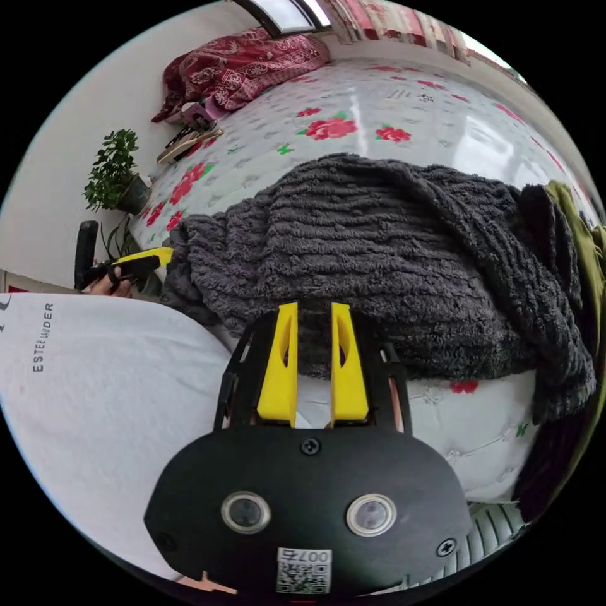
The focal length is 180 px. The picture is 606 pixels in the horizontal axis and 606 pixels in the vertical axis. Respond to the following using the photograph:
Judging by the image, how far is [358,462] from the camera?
0.125 feet

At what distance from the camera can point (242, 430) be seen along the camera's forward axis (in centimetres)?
4.7

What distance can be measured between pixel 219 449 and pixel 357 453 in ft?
0.139

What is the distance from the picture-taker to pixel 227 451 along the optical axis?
0.135ft

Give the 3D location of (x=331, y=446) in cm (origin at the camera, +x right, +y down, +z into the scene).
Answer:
(0.8, 4.1, 4.3)

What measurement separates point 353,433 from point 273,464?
2.6 centimetres

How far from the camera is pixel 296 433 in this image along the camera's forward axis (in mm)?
47

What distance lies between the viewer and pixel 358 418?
57 millimetres

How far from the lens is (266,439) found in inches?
1.78

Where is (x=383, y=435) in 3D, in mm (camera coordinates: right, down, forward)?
(25, 39, 44)

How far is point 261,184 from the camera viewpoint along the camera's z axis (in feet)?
0.963

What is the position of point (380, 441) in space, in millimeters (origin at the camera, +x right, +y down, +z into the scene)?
(24, 41, 42)

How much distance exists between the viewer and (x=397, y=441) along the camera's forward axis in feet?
0.136

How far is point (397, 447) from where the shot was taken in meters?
0.040
